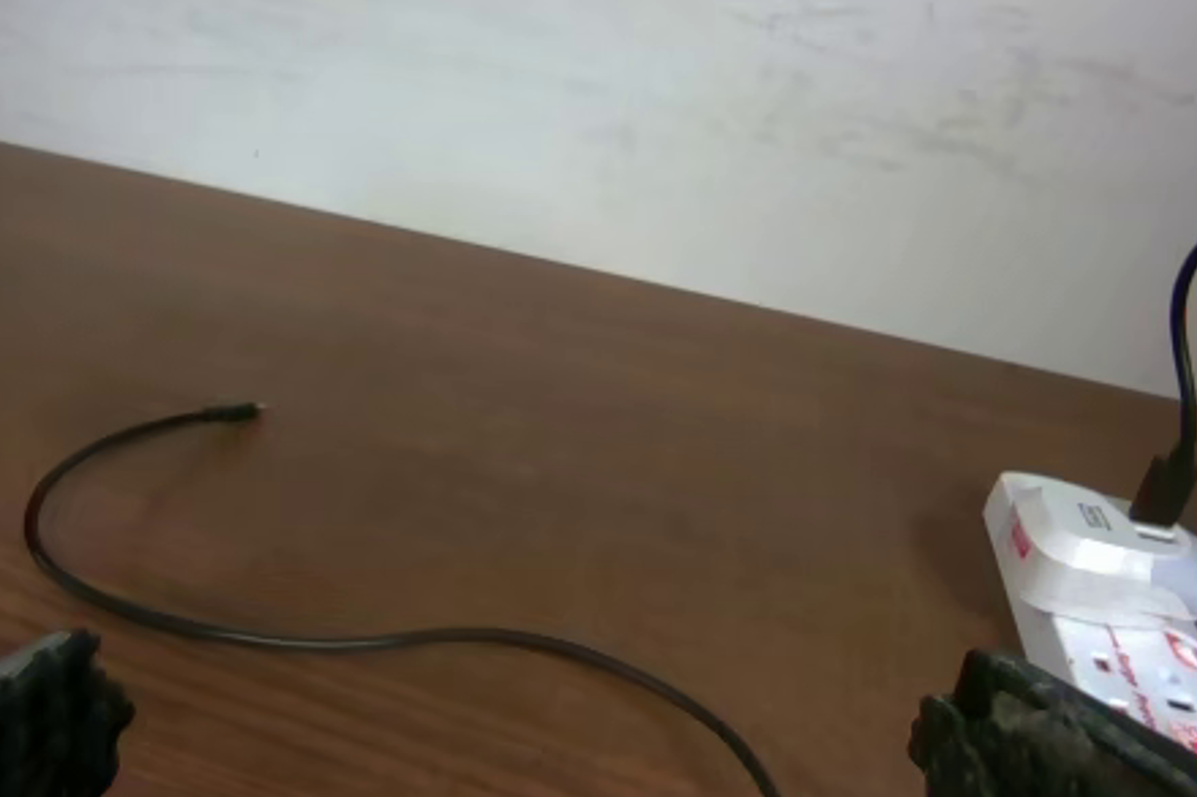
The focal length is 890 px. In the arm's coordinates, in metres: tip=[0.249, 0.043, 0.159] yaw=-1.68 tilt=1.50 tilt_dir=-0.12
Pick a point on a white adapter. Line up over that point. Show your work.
White adapter: at (1114, 578)
Going straight down, the gripper lands: below the image
Error right in the image: about 0.230 m
Error up in the image: about 0.181 m
Image right, in the arm's axes = (cos(yaw), sin(yaw)) = (cos(-1.68), sin(-1.68)) = (-0.109, -0.994)
Image up, in the arm's axes = (-sin(yaw), cos(yaw)) = (0.994, -0.109)
Move = error right * image right + error up * image up = 0.230 * (-0.109, -0.994) + 0.181 * (0.994, -0.109) = (0.155, -0.248) m
Goal = tip + move = (0.249, 0.043) + (0.155, -0.248) = (0.404, -0.205) m
Length of the move = sqrt(0.155^2 + (-0.248)^2) = 0.292 m
Lined up before moving (within 0.02 m)? 0.292 >= 0.02, so no
